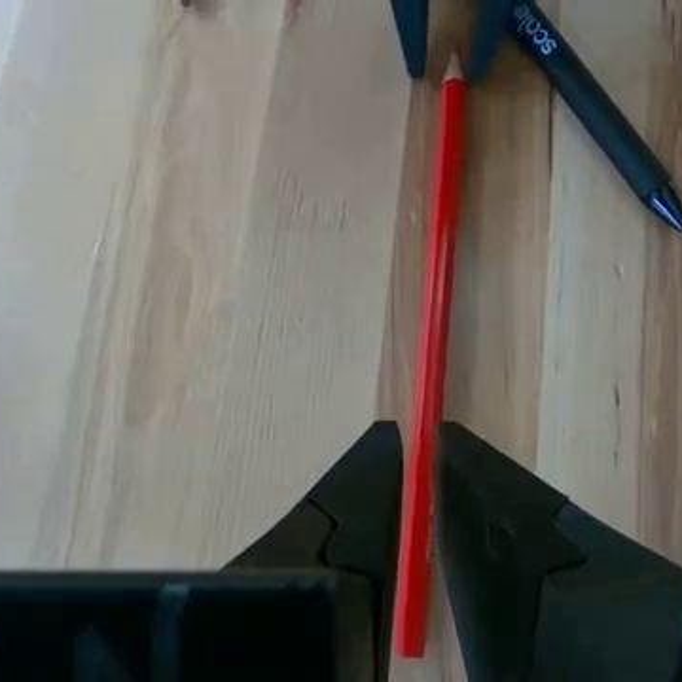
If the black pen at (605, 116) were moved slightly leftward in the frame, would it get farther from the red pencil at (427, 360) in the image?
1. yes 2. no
2.

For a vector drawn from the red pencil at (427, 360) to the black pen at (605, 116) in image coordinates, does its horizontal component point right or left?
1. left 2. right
2.

